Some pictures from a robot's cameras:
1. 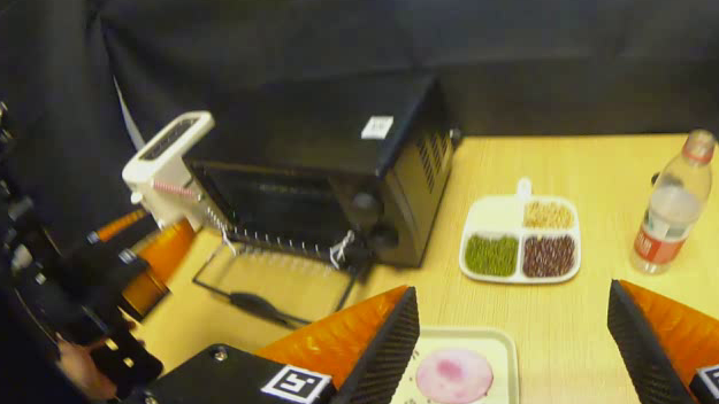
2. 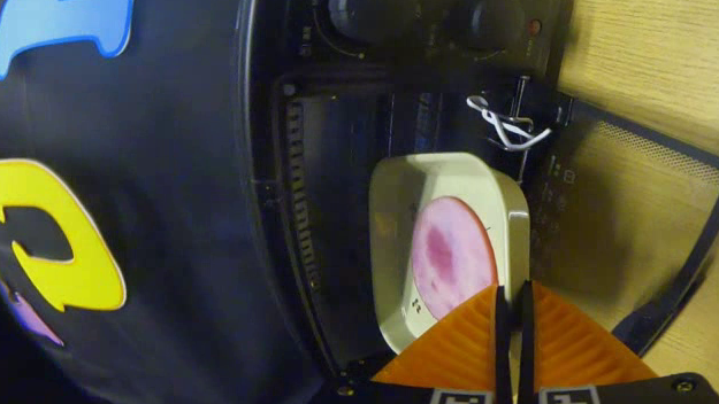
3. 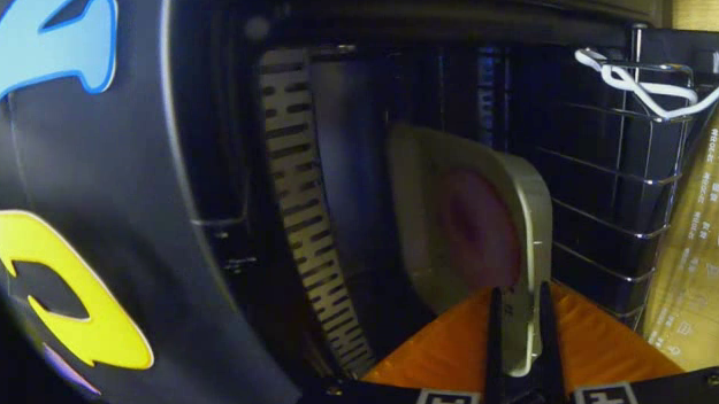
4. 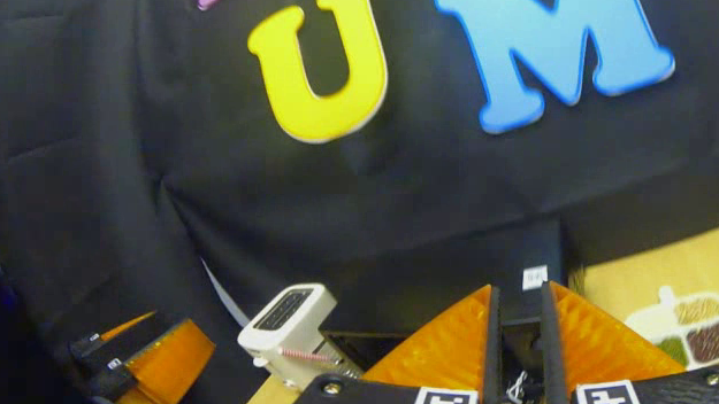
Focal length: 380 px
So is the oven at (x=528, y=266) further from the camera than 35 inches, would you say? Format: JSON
{"result": false}
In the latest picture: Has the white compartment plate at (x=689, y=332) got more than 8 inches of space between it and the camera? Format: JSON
{"result": true}
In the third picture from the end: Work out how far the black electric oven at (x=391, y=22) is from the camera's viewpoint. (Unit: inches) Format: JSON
{"result_in": 5.2}
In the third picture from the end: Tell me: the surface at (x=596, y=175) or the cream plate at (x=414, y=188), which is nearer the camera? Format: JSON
{"result": "surface at (x=596, y=175)"}
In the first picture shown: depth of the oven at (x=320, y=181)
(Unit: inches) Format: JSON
{"result_in": 16.1}
